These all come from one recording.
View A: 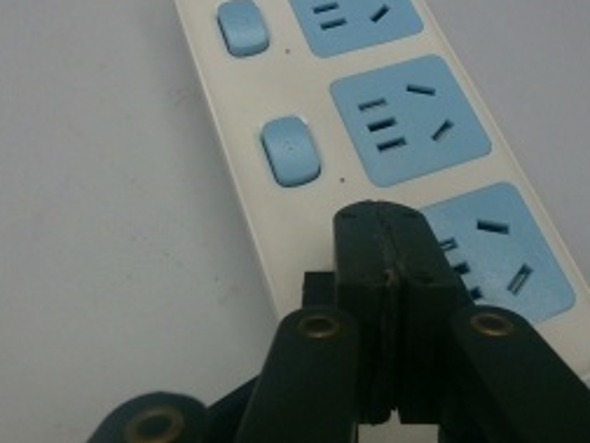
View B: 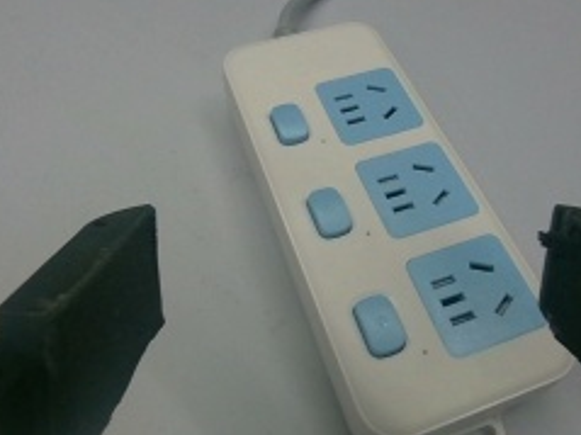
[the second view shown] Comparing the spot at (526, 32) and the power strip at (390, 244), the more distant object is the spot at (526, 32).
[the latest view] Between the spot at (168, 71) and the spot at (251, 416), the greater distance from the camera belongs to the spot at (168, 71).
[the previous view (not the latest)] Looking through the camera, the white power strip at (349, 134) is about 0.130 m away.
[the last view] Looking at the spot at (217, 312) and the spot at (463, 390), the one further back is the spot at (217, 312).
